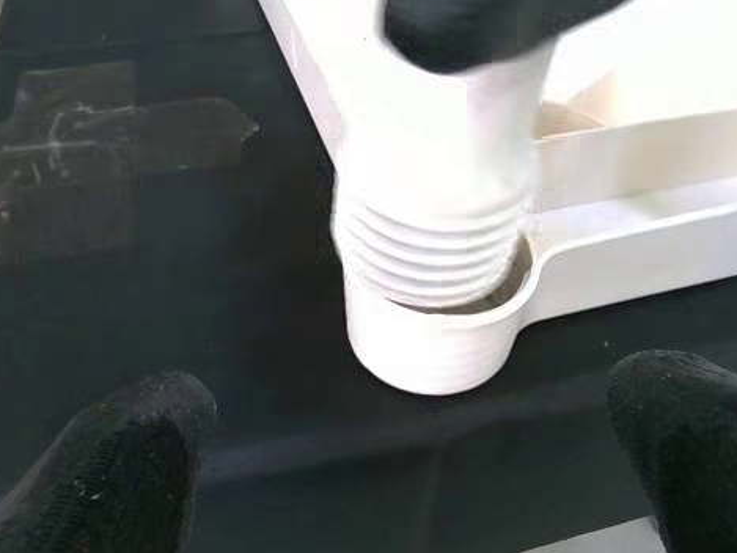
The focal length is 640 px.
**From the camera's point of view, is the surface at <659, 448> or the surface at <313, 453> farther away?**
the surface at <313, 453>

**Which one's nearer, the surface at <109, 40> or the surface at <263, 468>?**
the surface at <263, 468>

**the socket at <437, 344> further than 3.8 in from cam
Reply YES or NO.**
YES

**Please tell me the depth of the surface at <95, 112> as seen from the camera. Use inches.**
approx. 14.2 in

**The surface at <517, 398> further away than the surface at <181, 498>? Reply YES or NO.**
YES

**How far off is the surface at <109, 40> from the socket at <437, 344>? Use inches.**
approx. 13.0 in

